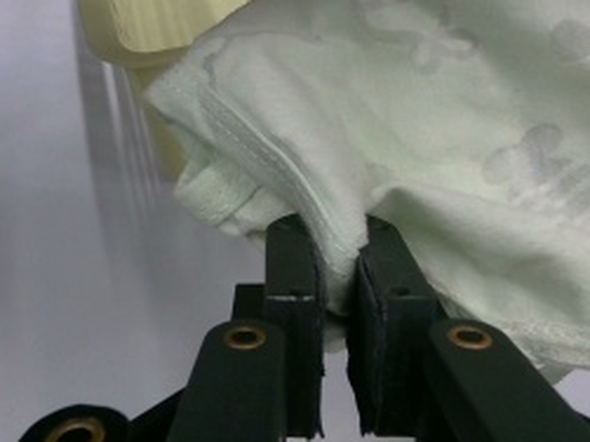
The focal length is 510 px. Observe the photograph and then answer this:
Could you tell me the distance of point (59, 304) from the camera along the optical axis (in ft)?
0.689

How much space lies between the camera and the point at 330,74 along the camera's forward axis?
0.100 m

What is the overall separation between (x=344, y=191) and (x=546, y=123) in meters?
0.041

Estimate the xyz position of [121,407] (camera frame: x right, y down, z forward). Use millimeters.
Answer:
(-65, 70, 188)

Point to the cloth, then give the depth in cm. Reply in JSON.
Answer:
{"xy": [443, 142], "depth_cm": 9.9}

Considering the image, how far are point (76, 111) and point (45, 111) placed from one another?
0.016m

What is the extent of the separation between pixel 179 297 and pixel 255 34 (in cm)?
13.8

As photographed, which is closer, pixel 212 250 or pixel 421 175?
pixel 421 175

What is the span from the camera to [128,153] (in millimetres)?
255

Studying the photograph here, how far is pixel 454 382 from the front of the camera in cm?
6.1

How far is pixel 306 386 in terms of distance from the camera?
0.077 metres

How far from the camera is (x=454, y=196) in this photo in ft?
0.311

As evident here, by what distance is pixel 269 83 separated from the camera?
94 millimetres

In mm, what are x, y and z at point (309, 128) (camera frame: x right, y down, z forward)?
(2, -17, 93)

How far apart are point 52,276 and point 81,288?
0.047 ft

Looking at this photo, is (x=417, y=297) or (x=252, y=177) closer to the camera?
(x=417, y=297)

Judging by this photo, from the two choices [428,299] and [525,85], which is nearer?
[428,299]

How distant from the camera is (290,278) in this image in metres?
0.079
